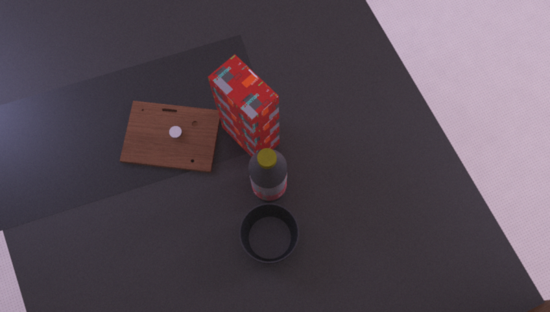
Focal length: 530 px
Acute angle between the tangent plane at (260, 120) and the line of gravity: 0°
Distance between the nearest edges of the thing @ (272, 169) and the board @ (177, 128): 80 millimetres
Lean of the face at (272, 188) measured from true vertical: 1°
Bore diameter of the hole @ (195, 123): 12 millimetres
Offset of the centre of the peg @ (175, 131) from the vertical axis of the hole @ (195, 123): 40 millimetres
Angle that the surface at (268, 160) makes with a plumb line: 90°
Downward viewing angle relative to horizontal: 72°
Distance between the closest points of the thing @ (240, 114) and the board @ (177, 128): 7 millimetres
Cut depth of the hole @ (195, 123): 4 millimetres
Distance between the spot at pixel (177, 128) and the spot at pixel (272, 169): 253 millimetres
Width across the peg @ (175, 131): 23 millimetres
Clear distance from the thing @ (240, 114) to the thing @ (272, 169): 17 millimetres
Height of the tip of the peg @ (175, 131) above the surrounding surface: 10 millimetres
